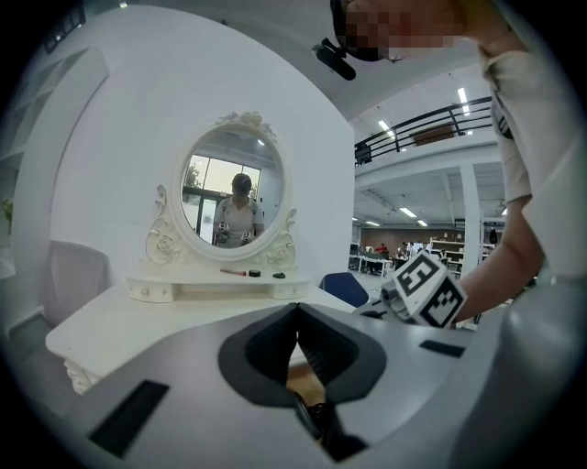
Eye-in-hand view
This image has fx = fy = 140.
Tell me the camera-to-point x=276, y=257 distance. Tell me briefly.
Roughly 627mm.
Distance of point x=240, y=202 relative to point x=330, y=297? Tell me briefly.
Somewhere around 594mm.
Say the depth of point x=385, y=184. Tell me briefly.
Around 2698mm.
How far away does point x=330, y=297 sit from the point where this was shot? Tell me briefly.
611mm, roughly.
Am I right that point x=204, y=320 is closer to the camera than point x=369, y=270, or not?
Yes
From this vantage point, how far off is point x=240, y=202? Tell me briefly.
Approximately 571mm.
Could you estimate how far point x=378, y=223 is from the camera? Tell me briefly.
The depth is 5026mm.
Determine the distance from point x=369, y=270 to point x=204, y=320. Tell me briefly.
Looks like 5686mm.
